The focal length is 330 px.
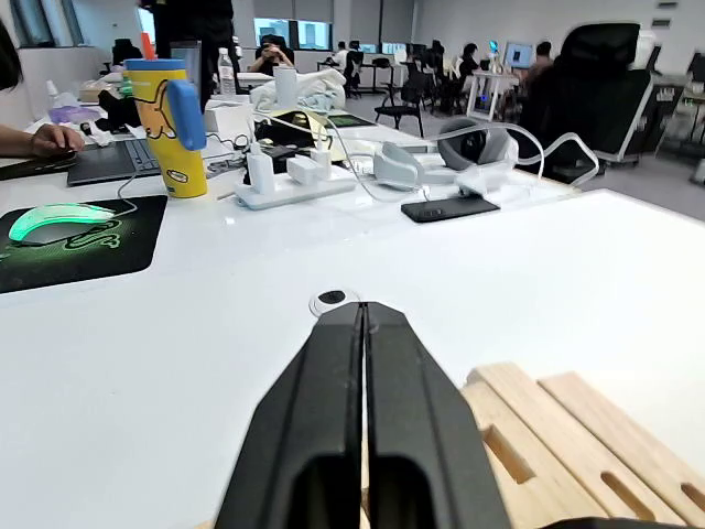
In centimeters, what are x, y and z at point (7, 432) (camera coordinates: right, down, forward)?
(-24.6, 9.9, 22.7)

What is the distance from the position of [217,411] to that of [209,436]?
0.020 metres

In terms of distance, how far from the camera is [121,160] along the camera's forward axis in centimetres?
76.9

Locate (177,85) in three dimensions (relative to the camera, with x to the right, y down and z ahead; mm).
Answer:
(-269, -302, 495)

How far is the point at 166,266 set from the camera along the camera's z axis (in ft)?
1.363

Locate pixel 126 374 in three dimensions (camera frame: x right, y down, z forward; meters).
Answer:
(-0.191, 0.069, 0.273)

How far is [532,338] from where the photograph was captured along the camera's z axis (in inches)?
12.44

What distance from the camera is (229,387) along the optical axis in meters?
0.263

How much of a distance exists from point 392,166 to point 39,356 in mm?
589

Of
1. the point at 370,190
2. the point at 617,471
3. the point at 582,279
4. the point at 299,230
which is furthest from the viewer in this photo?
the point at 370,190

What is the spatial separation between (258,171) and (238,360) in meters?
0.375

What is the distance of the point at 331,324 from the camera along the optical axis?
8.1cm

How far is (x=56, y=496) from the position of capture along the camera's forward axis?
0.640 feet

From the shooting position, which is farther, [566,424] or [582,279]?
[582,279]

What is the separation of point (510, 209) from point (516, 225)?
68 mm

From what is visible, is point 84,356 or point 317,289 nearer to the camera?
point 84,356

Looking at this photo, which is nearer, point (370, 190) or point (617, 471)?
point (617, 471)

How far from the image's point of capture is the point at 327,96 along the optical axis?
1.475 metres

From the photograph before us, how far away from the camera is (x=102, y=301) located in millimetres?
352

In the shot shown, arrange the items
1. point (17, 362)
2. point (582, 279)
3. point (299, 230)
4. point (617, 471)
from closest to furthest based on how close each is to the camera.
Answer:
point (617, 471) → point (17, 362) → point (582, 279) → point (299, 230)

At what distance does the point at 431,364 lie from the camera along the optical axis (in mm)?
68

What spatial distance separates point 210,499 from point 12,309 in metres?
0.319

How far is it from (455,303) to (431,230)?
18.4 cm
